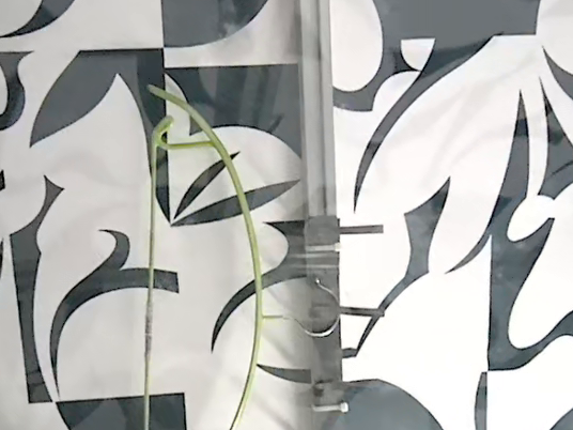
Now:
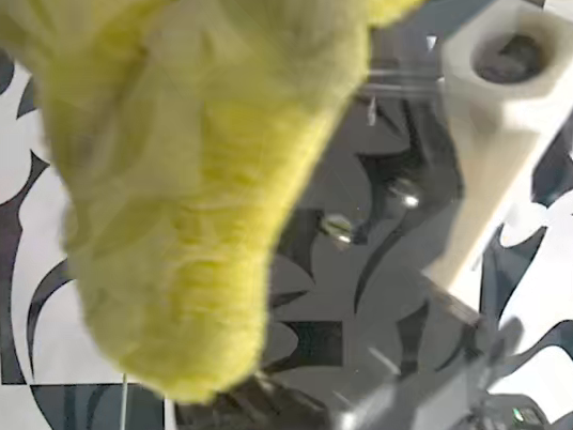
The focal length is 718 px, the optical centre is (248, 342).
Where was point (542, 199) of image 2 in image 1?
[548, 191]
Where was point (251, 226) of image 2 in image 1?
moved
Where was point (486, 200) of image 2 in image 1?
moved
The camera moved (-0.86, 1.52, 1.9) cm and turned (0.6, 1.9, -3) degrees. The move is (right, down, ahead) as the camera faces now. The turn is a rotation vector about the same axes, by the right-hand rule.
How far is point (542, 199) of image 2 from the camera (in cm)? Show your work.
Same point in image 1: (548, 191)
Lens distortion: small, but non-square pixels can throw off triangulation
Depth by eye ~ 73.9 cm
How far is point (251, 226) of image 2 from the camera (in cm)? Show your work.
Same point in image 1: it moved, so can't triangulate
Depth by eye ~ 9.2 cm
